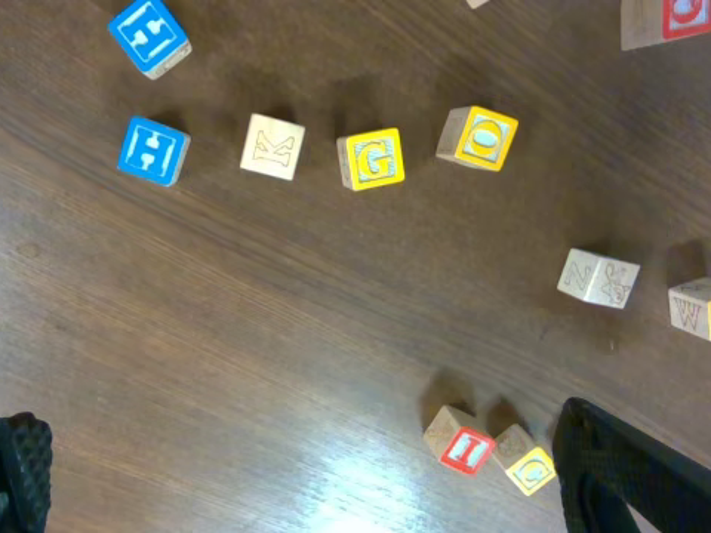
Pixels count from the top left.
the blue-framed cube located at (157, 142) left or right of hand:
Left.
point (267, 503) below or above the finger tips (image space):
Below.
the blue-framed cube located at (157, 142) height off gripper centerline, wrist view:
Up 1.8 centimetres.
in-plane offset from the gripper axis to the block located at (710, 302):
Right 27.8 centimetres and down 8.7 centimetres.
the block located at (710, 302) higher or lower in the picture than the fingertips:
Higher.
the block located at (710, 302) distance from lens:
31.3 centimetres.
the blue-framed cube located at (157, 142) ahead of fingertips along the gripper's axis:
19.2 centimetres.
